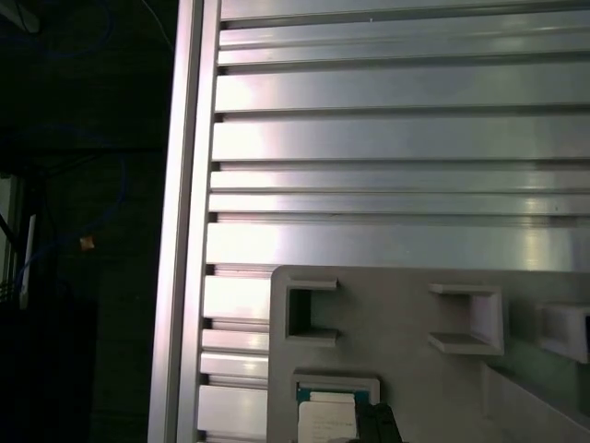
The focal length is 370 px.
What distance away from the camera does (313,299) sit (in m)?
0.254

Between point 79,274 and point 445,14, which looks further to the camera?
point 79,274

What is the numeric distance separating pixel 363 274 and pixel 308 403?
0.299ft

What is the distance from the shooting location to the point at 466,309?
0.785 ft

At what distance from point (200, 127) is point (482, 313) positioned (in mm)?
235

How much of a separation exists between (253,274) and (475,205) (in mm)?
164

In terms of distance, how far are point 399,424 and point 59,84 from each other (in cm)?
142.3

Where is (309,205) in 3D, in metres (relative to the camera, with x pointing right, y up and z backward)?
(0.010, 0.015, -0.266)

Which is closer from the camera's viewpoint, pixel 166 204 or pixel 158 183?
pixel 166 204

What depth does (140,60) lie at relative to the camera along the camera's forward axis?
1171mm

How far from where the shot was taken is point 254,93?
0.278m

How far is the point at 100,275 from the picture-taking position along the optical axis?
109.5cm

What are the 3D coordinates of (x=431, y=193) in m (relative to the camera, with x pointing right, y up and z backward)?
(0.096, 0.023, -0.257)

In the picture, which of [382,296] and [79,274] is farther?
[79,274]

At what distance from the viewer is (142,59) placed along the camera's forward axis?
3.842 feet

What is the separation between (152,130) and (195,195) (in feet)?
3.188

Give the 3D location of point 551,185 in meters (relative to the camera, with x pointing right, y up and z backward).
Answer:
(0.175, 0.027, -0.247)

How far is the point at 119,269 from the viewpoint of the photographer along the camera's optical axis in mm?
1091

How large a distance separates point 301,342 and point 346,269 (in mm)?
63

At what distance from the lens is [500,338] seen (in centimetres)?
20.1

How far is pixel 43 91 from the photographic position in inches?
47.57

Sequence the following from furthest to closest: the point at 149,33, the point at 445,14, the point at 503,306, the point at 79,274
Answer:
the point at 149,33, the point at 79,274, the point at 445,14, the point at 503,306

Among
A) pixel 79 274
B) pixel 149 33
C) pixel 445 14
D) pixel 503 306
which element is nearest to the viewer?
pixel 503 306
